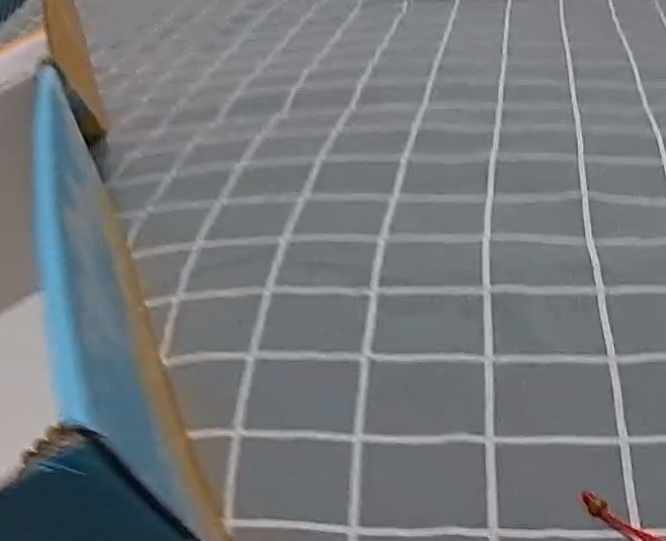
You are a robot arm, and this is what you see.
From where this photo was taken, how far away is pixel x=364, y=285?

28.0cm.

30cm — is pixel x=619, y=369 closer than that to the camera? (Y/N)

Y.

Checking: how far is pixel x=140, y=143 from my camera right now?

44.4cm.

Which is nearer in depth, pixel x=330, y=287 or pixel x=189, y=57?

Pixel x=330, y=287.

